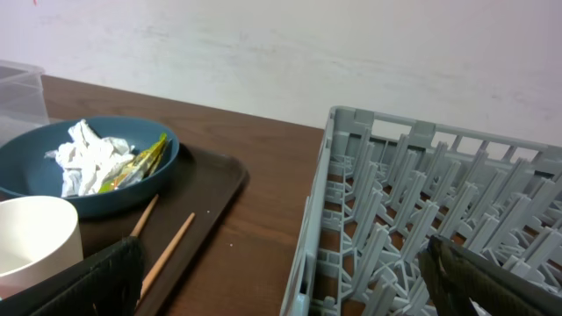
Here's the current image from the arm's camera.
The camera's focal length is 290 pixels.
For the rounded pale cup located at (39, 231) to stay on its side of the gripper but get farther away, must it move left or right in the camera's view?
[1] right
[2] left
2
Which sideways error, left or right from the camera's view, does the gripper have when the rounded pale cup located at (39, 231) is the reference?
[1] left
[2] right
2
